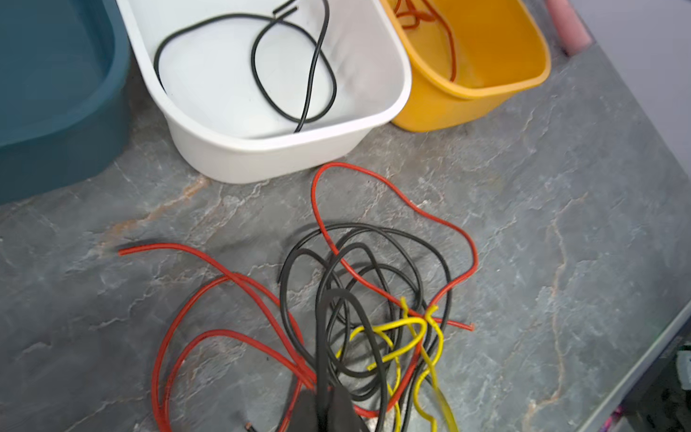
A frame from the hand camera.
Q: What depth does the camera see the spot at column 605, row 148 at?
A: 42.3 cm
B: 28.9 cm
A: A: 42.3 cm
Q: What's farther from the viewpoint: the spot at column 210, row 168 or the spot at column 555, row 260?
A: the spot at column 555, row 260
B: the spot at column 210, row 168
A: A: the spot at column 555, row 260
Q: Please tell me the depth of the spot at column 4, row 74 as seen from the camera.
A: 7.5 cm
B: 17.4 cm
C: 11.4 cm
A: B: 17.4 cm
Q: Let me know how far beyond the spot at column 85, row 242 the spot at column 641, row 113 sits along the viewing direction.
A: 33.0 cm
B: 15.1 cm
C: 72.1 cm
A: A: 33.0 cm
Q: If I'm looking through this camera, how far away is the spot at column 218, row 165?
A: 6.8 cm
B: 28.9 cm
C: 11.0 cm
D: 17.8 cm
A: D: 17.8 cm
